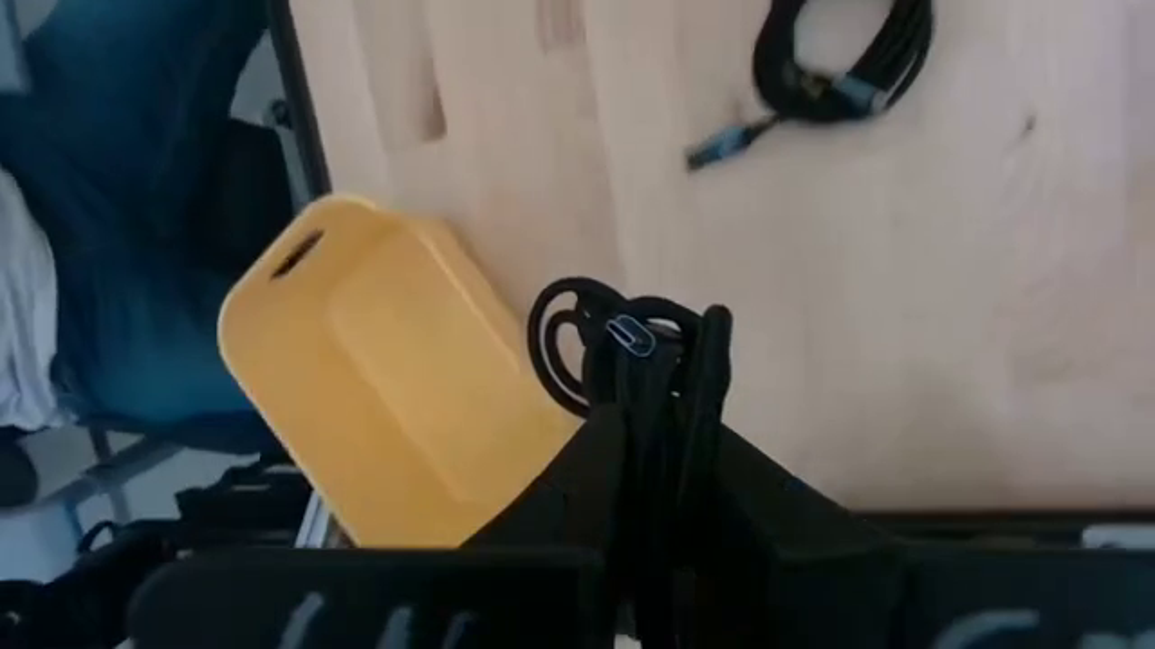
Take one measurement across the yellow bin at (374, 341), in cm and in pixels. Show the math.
Physical size ≈ 14.9 cm
Opposite edges: (287, 447), (494, 294)
Apparent size = √((494 − 287)² + (447 − 294)²) = 257 px
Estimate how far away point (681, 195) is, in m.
0.318
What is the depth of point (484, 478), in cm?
38.4
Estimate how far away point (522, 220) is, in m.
0.348
